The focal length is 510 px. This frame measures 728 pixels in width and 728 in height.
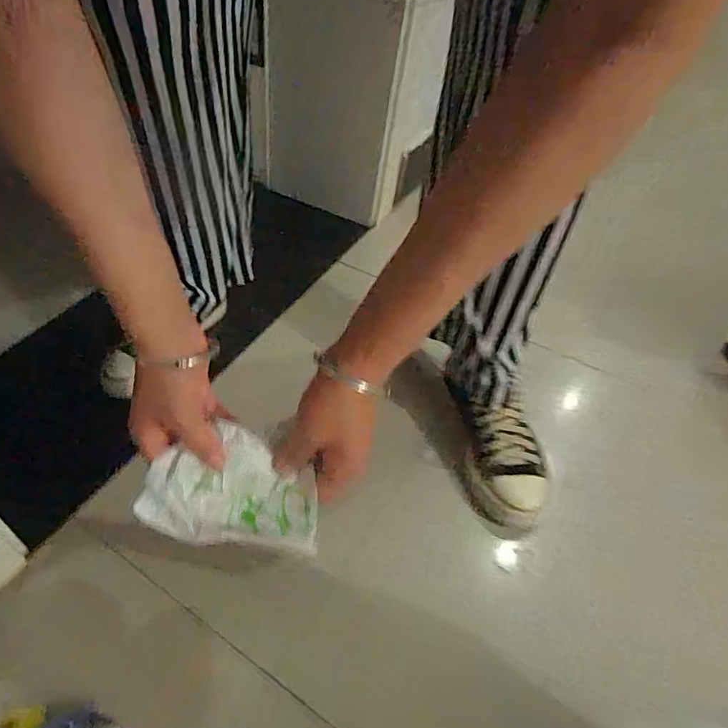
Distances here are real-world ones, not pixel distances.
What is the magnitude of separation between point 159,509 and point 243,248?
488 millimetres

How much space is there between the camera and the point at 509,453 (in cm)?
64.3

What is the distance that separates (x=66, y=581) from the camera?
0.502m

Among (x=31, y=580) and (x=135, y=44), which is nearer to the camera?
(x=135, y=44)

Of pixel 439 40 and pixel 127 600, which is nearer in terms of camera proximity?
pixel 127 600

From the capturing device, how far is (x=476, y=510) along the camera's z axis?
642mm

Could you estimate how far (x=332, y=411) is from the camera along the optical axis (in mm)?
357

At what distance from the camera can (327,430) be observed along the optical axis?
35.9cm

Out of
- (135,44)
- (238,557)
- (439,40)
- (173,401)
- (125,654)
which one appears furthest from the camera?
(439,40)

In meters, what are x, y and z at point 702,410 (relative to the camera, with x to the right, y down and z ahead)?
(0.646, 0.097, 1.135)

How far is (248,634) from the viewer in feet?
1.687

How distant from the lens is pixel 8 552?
0.474 m

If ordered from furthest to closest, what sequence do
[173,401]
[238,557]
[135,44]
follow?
[238,557] → [135,44] → [173,401]

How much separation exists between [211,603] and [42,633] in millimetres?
176

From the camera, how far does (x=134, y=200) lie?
0.318 m

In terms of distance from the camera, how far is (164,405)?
1.156 feet

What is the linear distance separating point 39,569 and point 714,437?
46.41 inches

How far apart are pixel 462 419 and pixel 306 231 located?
425mm

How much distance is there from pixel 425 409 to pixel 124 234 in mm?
475

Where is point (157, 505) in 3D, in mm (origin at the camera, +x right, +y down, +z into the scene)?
(-155, 106, 358)

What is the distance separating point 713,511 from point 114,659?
39.71 inches

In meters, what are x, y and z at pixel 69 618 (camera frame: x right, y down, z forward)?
(-0.309, 0.268, 0.482)

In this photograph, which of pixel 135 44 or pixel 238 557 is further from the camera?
pixel 238 557
